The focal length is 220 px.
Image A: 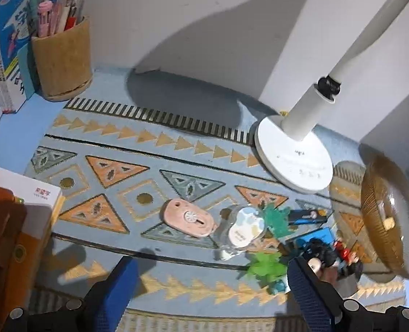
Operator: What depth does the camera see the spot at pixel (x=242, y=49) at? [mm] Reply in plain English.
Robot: About 334 mm from the camera.
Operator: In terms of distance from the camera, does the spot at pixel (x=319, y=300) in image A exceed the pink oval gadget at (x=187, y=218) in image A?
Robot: nope
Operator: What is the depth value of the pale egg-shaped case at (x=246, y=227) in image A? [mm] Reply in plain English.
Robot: 248 mm from the camera.
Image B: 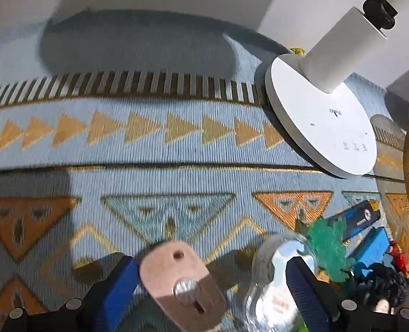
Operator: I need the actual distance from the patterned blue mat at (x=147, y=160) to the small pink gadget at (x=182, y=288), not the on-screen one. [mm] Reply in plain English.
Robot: Somewhere around 83 mm.
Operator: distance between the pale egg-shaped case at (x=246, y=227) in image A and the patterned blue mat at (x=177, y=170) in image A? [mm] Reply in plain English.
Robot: Around 112 mm.
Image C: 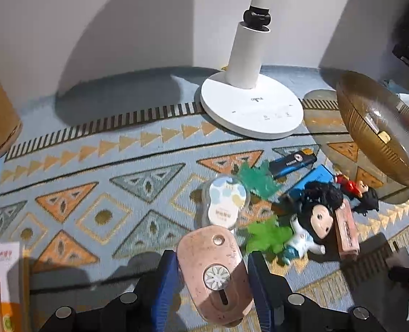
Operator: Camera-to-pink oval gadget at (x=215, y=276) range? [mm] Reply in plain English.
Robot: 106 mm or so.
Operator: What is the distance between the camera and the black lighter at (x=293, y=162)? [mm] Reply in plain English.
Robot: About 258 mm from the camera.
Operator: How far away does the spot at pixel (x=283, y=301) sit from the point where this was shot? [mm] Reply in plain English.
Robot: About 66 mm from the camera.
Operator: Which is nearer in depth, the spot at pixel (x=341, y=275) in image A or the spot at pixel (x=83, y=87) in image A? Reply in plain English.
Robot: The spot at pixel (x=341, y=275) in image A is the nearer one.
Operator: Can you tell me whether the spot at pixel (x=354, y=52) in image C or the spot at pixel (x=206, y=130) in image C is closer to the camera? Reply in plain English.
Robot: The spot at pixel (x=206, y=130) in image C.
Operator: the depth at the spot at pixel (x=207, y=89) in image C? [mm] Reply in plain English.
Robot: It's roughly 318 mm from the lens.
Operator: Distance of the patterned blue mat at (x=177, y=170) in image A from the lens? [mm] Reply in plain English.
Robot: The patterned blue mat at (x=177, y=170) in image A sits about 286 mm away.
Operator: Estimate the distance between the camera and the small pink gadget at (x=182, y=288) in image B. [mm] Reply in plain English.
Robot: Around 106 mm.
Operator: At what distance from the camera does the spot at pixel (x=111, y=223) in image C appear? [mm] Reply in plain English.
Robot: 203 mm or so.
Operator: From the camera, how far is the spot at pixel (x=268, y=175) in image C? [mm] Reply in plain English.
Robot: Roughly 236 mm.
